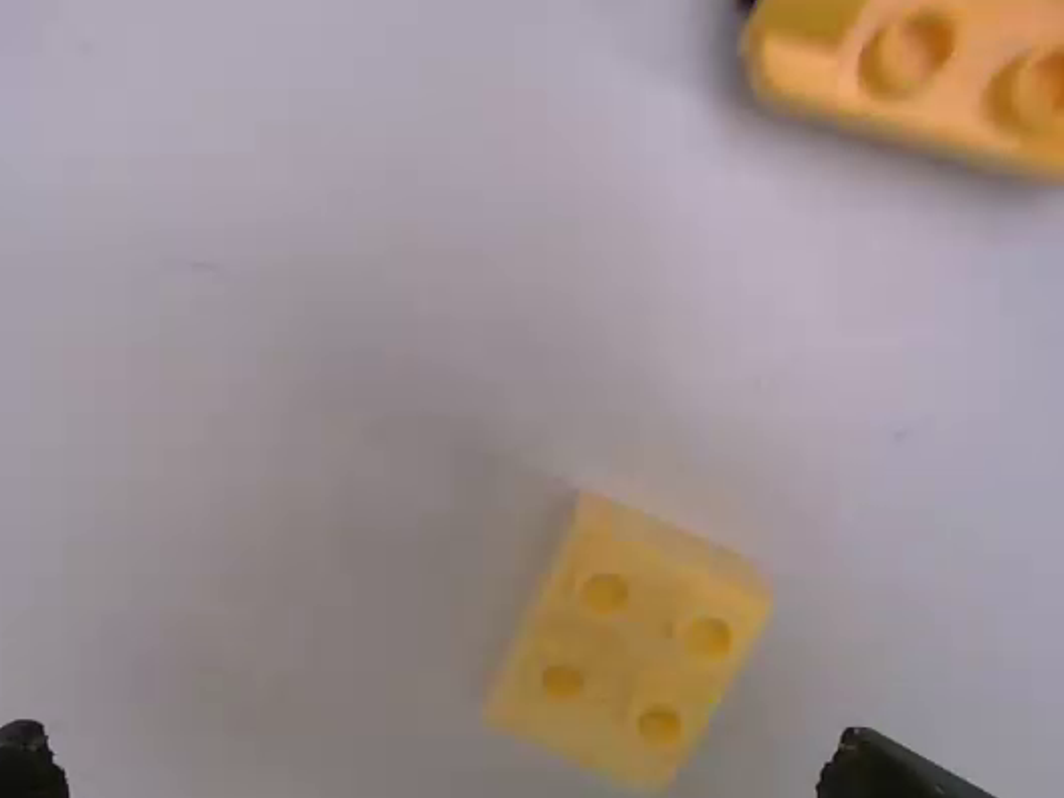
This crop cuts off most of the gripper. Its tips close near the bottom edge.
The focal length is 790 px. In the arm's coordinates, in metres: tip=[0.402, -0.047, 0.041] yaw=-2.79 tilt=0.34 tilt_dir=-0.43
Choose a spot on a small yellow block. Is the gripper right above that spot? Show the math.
Small yellow block: at (645, 619)
Where the gripper would land: (521, 580)
Error right in the image ≈ 0.024 m
Error up in the image ≈ 0.002 m
Image right, in the arm's axes = (cos(yaw), sin(yaw)) = (cos(-2.79), sin(-2.79)) = (-0.939, -0.344)
Image up, in the arm's axes = (-sin(yaw), cos(yaw)) = (0.344, -0.939)
Move = error right * image right + error up * image up = 0.024 * (-0.939, -0.344) + 0.002 * (0.344, -0.939) = (-0.022, -0.010) m
New position = tip + move = (0.402, -0.047) + (-0.022, -0.010) = (0.380, -0.057) m
Distance to move = sqrt((-0.022)^2 + (-0.010)^2) = 0.024 m
Lined up (within 0.02 m)? 0.024 >= 0.02, so no
